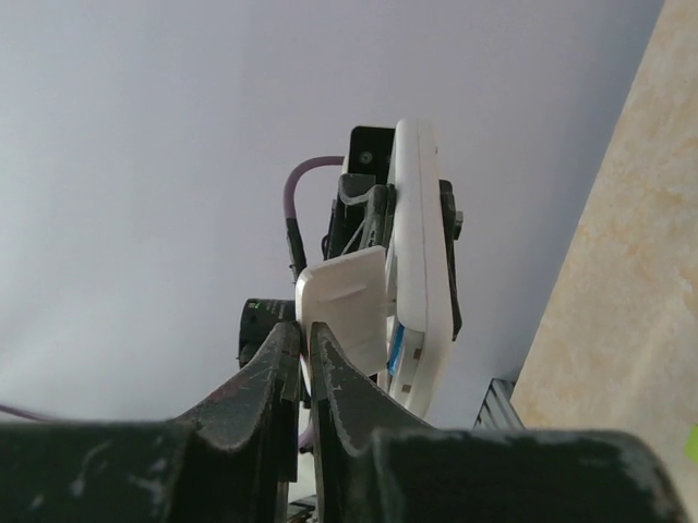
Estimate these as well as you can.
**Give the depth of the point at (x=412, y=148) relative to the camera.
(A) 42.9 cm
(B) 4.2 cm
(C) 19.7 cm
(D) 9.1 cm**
(C)

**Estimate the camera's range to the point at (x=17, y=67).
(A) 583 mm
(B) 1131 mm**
(A)

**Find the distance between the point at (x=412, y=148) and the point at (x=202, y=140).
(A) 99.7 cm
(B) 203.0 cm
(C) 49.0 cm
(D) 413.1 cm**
(C)

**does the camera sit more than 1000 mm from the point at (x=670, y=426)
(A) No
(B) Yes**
(A)

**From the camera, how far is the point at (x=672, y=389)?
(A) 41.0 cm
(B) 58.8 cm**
(A)

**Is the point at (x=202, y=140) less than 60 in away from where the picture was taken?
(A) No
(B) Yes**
(B)

